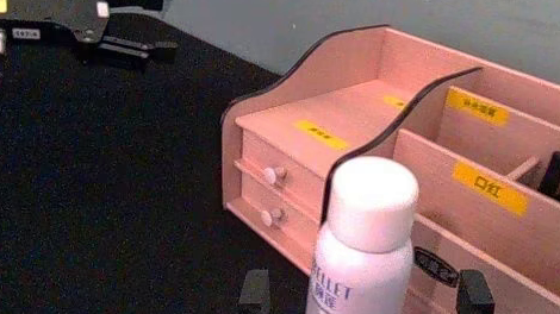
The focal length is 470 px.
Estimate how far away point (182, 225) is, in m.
0.37
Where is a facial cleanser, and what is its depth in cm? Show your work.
Pixel: (360, 269)
Opposite edges: (312, 268), (407, 283)
Span in the image = sqrt((407 - 312)^2 + (283 - 268)^2) = 96 px
Physical span: about 4.0 cm
Depth = focal length * physical span / span in the image = 470 * 4.0 / 96 = 19.6 cm
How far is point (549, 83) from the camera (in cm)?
36.0
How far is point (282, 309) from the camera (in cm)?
30.6
